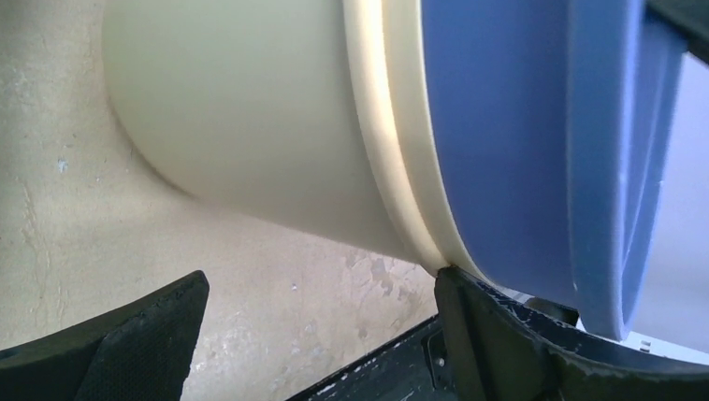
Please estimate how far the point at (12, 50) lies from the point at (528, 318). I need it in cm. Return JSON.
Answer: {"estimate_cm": 32.6}
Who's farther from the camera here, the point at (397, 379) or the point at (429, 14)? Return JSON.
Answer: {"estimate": "point at (397, 379)"}
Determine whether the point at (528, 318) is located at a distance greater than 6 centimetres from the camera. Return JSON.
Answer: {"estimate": true}
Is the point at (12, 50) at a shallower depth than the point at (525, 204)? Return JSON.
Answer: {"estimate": false}
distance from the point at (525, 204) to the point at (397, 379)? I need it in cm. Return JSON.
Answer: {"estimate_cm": 40.7}
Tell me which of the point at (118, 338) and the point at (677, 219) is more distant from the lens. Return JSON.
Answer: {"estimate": "point at (677, 219)"}
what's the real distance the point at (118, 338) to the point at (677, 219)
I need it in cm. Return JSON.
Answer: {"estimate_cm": 77.3}
